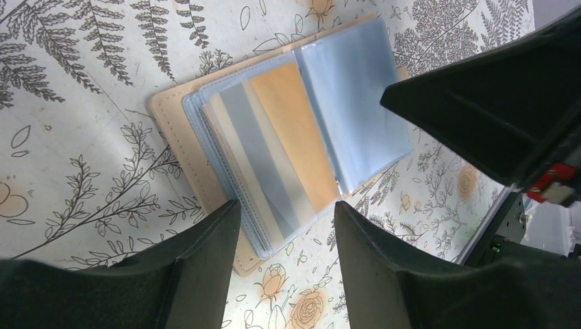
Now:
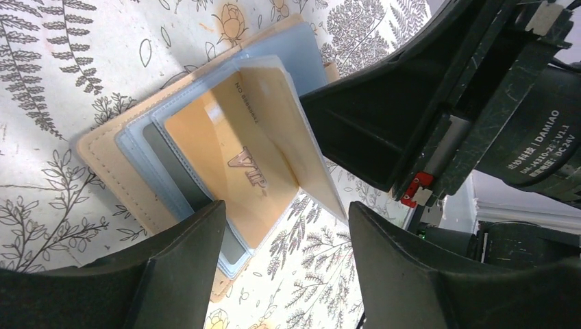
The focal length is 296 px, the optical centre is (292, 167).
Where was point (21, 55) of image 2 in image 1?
[156, 10]
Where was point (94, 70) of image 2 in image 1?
[204, 27]
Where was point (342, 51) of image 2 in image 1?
[425, 38]
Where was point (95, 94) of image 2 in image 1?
[202, 47]
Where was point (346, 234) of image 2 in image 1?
[410, 226]
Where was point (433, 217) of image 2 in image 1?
[512, 232]
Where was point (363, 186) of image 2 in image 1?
[434, 181]
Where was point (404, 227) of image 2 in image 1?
[476, 235]
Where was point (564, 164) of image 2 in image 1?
moved
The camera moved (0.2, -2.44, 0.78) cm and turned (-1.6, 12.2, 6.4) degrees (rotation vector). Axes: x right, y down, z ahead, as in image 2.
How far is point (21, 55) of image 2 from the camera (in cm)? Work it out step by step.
In image 1: (156, 10)
Lens distortion: small
Without the rotation = (156, 10) rotated by (1.6, -12.2, -6.4) degrees = (46, -2)
Shift in y = -2 - 55 = -57 px
Pixels from centre = -2 - 167 = -169 px
Depth = (focal length * move down - pixels from centre * move ahead) / shift = (296 * (-2.44) - (-169) * 0.78) / (-57) = (-722.24 - (-131.82)) / (-57) = -590.42 / (-57) = 10.4 cm
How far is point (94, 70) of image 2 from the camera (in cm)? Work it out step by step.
In image 1: (204, 27)
Lens distortion: small
Without the rotation = (204, 27) rotated by (1.6, -12.2, -6.4) degrees = (110, 18)
Shift in y = 18 - 70 = -52 px
Pixels from centre = 18 - 167 = -149 px
Depth = (focal length * move down - pixels from centre * move ahead) / shift = (296 * (-2.44) - (-149) * 0.78) / (-52) = (-722.24 - (-116.22)) / (-52) = -606.02 / (-52) = 11.7 cm
